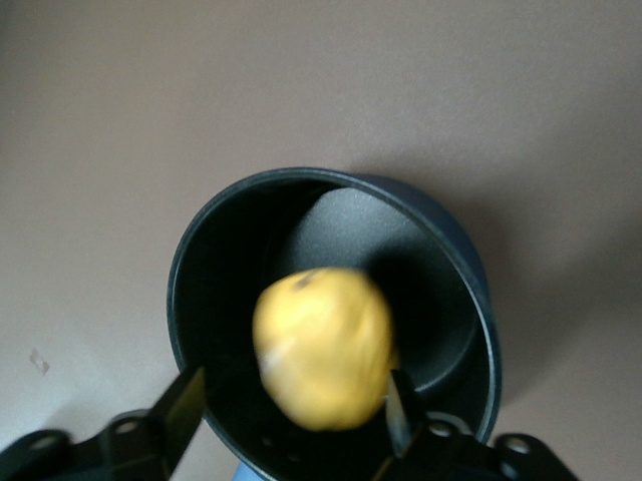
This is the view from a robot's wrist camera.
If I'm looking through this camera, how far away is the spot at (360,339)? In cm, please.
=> 17.3
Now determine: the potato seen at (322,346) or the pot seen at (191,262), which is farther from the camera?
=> pot
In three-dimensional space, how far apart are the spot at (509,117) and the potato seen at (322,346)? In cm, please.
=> 15.7
